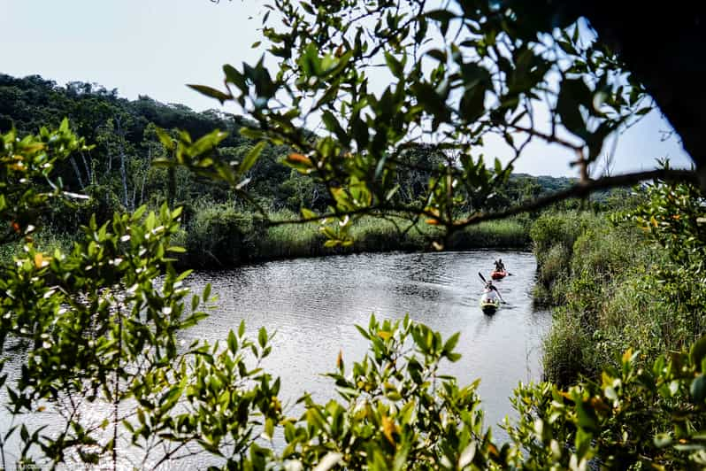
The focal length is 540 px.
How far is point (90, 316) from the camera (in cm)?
114.1
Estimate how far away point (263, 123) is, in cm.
88.4
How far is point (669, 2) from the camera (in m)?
0.823
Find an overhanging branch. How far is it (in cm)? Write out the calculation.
Pixel: (583, 192)
Edge pixels: (454, 224), (693, 171)
Span in the image = √((693 - 454)² + (224 - 171)²) = 245 px
Physical span ≈ 37.2 cm
Distance = focal length · physical span / span in the image = 540 · 37.2 / 245 = 82.0 cm
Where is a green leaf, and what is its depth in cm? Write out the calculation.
Pixel: (211, 92)
Edge pixels: (187, 84), (230, 98)
Span in the image = √((230 - 187)² + (98 - 84)²) = 45 px
Physical span ≈ 7.3 cm
Distance = focal length · physical span / span in the image = 540 · 7.3 / 45 = 87.6 cm
